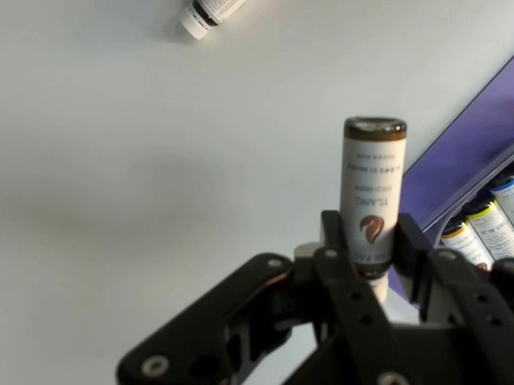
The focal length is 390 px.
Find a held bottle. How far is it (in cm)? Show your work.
Pixel: (372, 181)
Endpoints: (340, 204), (399, 209)
Apparent size = √((399 - 340)² + (209 - 204)²) = 59 px
Actual size ≈ 2.3 cm
Distance from the camera = focal length · actual size / apparent size = 390 · 2.3 / 59 = 15.2 cm
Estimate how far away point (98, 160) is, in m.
0.34
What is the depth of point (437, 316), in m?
0.12
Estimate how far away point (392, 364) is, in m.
0.07
